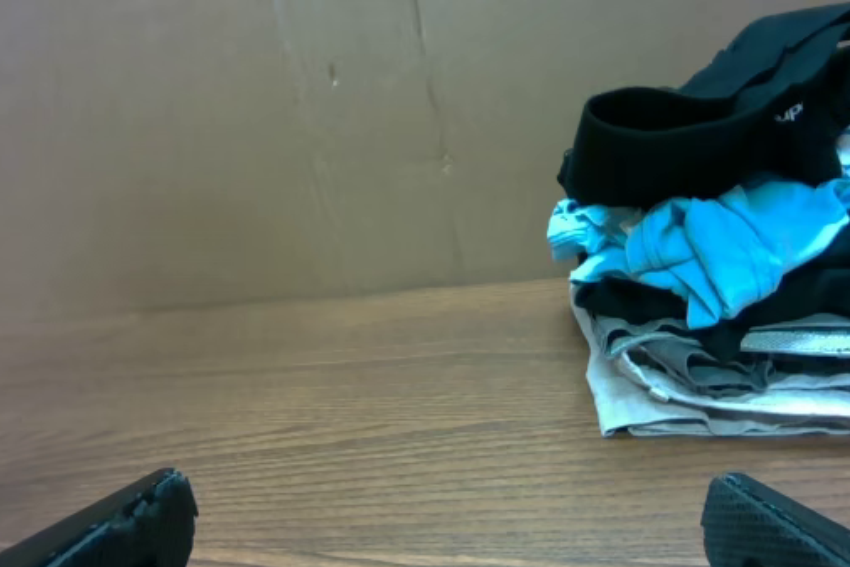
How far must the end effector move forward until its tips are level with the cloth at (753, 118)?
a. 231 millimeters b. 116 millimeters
a.
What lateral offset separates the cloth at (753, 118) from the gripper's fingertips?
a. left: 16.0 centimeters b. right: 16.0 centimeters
b.
